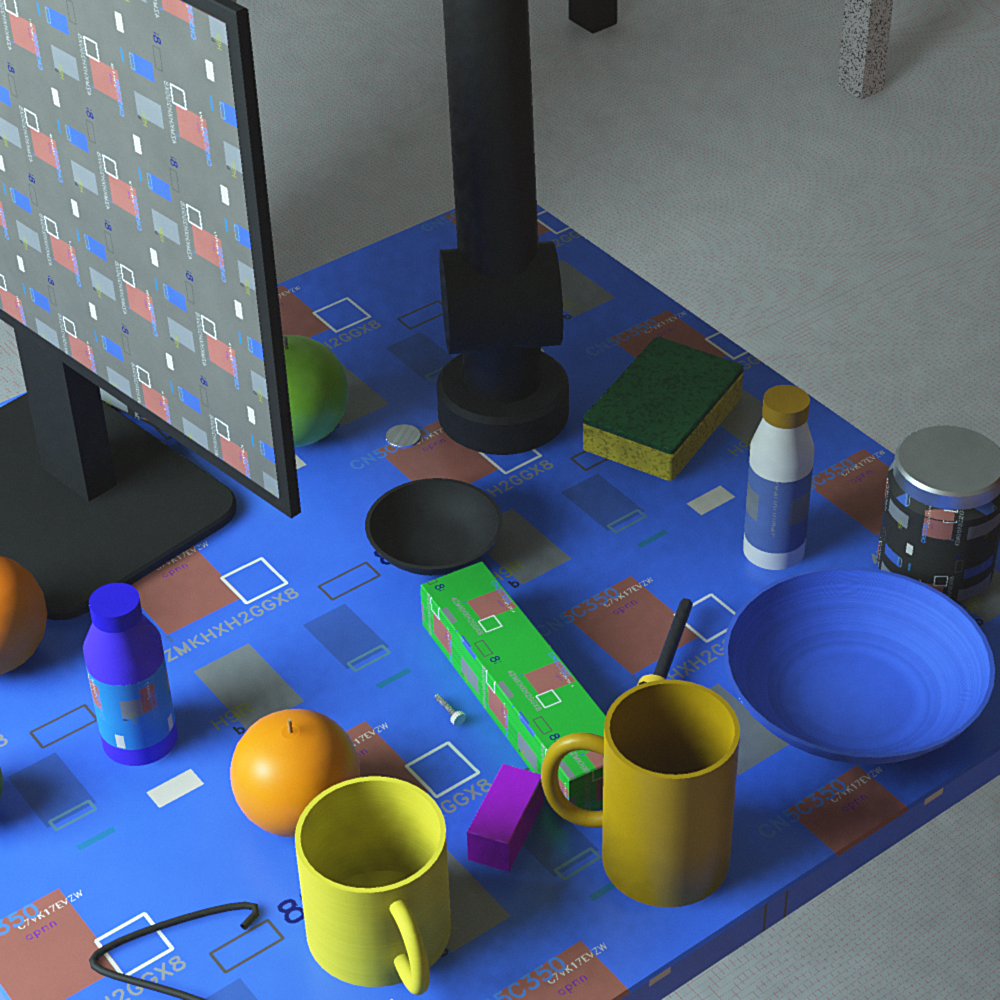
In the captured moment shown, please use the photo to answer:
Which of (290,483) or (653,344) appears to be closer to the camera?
(290,483)

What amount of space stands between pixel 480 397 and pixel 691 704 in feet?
1.287

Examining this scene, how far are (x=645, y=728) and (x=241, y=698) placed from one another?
0.283m

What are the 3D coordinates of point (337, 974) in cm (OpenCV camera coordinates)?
(-9.2, 26.8, 122.6)

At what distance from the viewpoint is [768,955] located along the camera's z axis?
7.549ft

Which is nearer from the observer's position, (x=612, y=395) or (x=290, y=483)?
(x=290, y=483)

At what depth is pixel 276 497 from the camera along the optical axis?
4.278ft

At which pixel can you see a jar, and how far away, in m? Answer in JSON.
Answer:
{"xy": [943, 510], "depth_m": 1.397}

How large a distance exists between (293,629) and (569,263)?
46.4cm

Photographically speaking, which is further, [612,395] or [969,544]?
[612,395]

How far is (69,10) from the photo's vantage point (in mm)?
1199

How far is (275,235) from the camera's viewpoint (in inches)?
132.03

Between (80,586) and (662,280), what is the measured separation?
74.55 inches

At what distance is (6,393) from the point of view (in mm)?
3064

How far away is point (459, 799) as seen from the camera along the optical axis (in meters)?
1.328

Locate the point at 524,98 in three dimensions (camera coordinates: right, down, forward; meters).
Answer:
(0.017, -0.271, 1.462)

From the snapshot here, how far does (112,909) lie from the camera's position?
49.94 inches

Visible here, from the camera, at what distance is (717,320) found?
3.163 m

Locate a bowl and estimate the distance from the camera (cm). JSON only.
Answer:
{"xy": [433, 525], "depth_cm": 151.4}
